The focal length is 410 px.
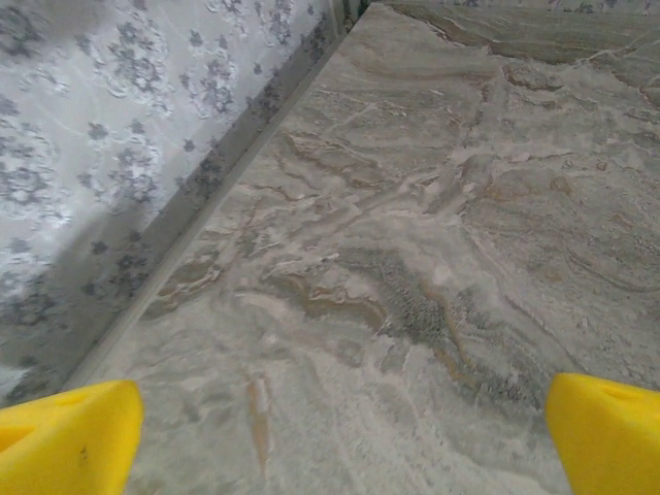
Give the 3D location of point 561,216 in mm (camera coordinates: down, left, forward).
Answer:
(-21, -150, 266)

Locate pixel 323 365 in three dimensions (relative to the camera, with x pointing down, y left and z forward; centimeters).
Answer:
(6.9, 0.7, 23.8)

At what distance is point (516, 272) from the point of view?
0.250 meters

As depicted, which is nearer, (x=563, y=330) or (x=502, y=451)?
(x=502, y=451)

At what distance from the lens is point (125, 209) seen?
321 millimetres

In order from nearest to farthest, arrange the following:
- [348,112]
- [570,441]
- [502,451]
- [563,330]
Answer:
[570,441], [502,451], [563,330], [348,112]

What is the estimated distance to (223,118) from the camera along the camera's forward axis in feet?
1.277

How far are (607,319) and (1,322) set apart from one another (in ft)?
1.224

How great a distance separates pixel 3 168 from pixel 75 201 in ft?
0.162

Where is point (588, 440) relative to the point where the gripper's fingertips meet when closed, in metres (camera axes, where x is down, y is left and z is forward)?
(0.003, -0.048, -0.015)

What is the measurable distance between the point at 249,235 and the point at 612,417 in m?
0.262

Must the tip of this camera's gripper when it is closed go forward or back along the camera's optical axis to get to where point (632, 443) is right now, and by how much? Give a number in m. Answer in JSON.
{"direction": "back", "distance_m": 0.026}

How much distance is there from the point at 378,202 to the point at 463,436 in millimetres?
164

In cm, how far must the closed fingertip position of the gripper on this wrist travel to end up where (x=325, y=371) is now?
14.8

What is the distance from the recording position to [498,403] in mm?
211

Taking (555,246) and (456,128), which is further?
(456,128)

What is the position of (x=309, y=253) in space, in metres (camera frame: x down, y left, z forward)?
(0.004, 0.018, 0.285)

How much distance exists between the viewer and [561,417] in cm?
8.7

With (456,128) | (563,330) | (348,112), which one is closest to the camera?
(563,330)

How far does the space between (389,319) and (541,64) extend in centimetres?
27.6

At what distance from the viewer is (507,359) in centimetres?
22.2

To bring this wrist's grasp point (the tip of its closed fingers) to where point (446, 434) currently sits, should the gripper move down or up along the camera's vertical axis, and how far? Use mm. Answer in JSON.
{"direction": "down", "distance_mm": 61}

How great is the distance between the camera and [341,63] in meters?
0.408

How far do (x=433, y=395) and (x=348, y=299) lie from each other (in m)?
0.077

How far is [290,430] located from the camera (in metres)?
0.221

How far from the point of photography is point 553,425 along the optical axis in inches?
3.56
